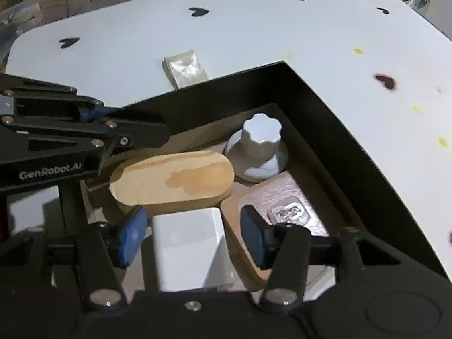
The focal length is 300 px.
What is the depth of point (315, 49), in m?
0.334
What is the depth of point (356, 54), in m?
0.330
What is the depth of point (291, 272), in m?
0.064
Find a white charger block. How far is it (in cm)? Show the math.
Location: (190, 245)
Opposite edges: (154, 257), (227, 247)
Apparent span = √((227 − 154)² + (257 − 247)²) = 74 px
Actual span ≈ 4.3 cm
Depth = focal length × actual span ÷ apparent span = 300 × 4.3 ÷ 74 = 17.4 cm
